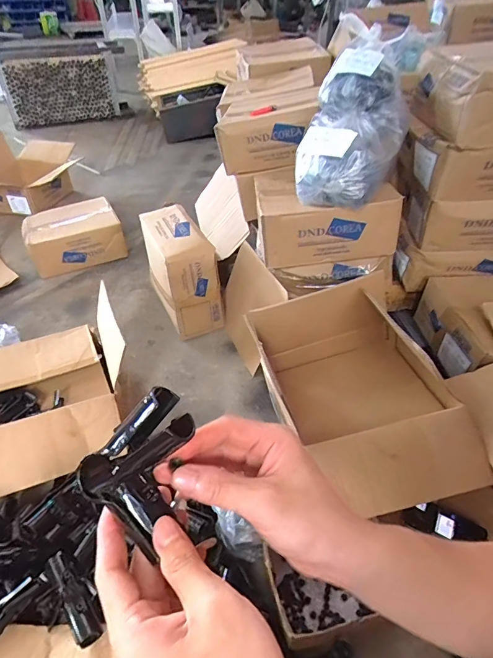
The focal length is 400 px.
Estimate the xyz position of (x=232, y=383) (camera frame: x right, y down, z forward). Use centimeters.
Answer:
(-3.7, 14.6, 106.1)

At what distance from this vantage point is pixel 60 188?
6.499ft

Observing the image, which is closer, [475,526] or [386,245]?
[475,526]

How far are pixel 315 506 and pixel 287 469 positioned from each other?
0.095 feet

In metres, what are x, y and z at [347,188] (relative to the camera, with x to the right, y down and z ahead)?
(0.215, -0.298, 0.848)

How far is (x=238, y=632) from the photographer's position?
0.681 feet

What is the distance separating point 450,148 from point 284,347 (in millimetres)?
545

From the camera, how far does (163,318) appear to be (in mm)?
1271

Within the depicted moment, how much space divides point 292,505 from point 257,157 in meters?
1.078

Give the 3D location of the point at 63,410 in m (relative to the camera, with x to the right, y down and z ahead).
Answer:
(-0.380, 0.169, 0.829)

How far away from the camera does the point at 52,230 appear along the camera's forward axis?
1506 mm

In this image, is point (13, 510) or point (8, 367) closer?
point (13, 510)

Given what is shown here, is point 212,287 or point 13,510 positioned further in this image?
point 212,287

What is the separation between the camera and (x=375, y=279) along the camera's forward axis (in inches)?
33.86

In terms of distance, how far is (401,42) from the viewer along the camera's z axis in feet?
5.052

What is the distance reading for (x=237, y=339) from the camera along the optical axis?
1185mm

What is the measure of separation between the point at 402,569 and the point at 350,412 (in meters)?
0.583

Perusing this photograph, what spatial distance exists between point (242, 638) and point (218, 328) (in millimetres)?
1022

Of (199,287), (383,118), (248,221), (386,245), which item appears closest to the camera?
(383,118)

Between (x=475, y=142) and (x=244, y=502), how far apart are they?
0.809m

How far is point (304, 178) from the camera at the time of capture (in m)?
0.896

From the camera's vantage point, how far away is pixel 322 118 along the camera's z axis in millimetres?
979

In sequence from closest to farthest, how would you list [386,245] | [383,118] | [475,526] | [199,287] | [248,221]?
[475,526] < [383,118] < [386,245] < [199,287] < [248,221]
